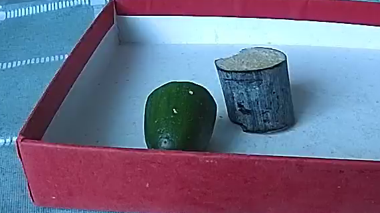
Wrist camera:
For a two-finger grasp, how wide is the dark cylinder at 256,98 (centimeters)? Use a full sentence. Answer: The estimated width of the dark cylinder at 256,98 is 3.3 centimetres.
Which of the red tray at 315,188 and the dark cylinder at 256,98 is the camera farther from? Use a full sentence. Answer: Between the red tray at 315,188 and the dark cylinder at 256,98, the one lying at greater depth is the dark cylinder.
